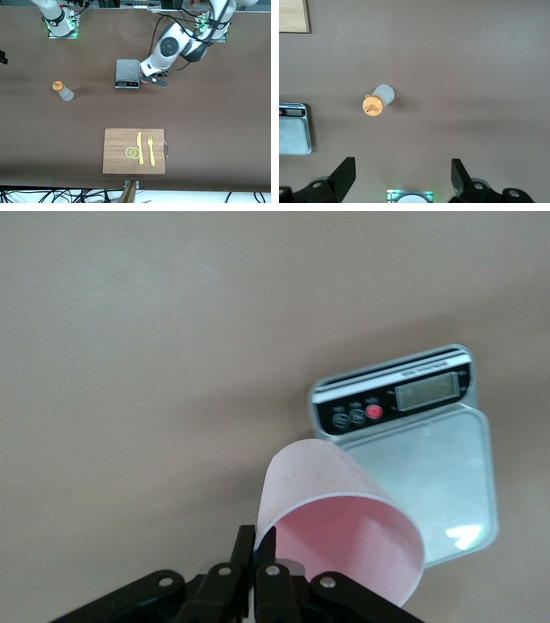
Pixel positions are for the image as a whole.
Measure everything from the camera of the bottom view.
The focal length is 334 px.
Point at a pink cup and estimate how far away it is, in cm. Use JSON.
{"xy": [340, 528], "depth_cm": 20.0}
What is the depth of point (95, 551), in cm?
30.4
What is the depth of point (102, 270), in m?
0.247
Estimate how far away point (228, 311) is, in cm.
26.7
